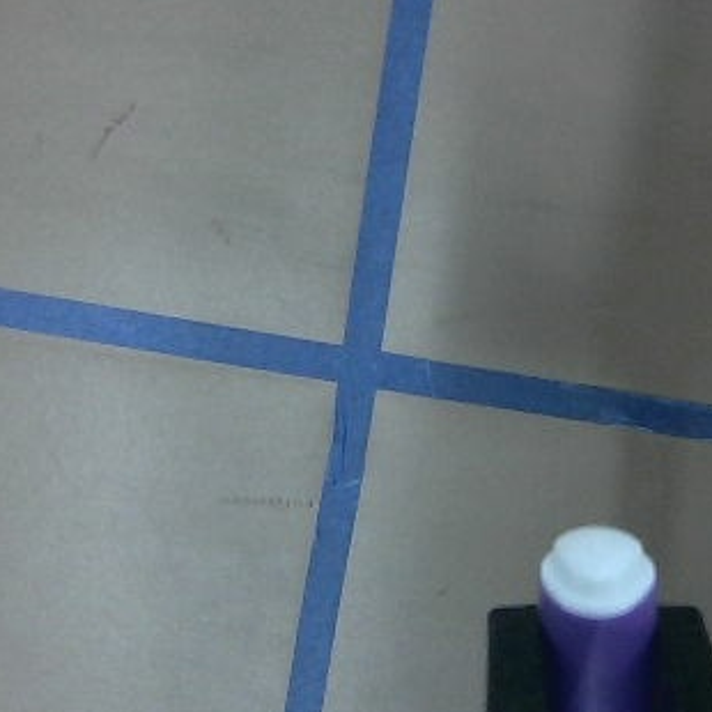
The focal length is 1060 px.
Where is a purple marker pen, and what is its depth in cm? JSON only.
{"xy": [600, 579], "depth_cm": 14.0}
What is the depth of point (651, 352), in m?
0.28
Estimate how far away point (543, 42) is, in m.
0.27
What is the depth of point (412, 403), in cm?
28.1
